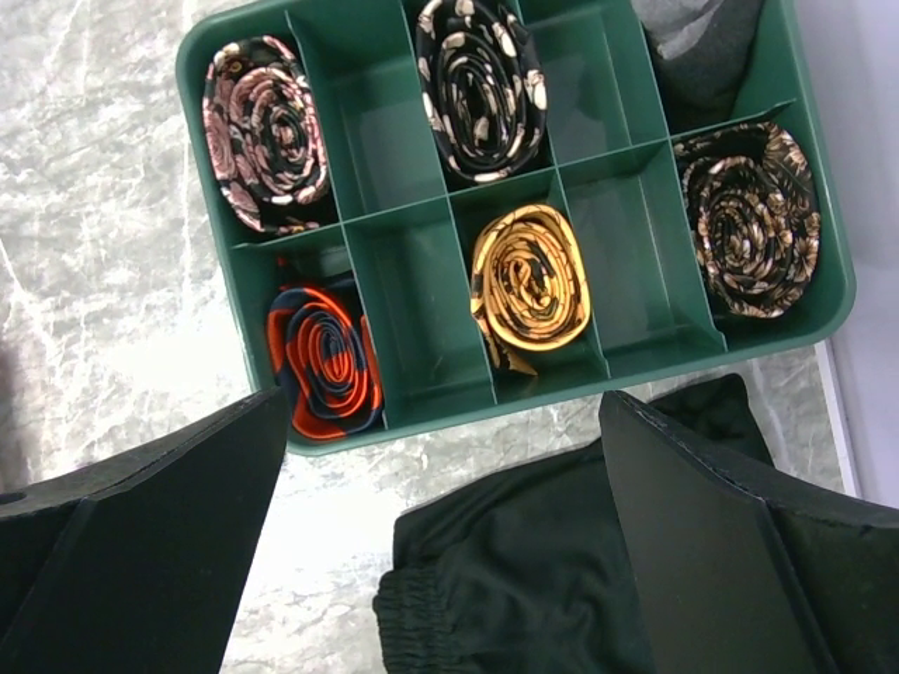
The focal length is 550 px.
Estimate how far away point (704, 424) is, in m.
0.33
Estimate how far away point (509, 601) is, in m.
0.34
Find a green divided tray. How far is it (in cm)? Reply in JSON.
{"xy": [403, 232], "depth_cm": 35.7}
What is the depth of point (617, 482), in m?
0.14
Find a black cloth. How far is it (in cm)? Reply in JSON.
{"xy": [510, 579], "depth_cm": 33.1}
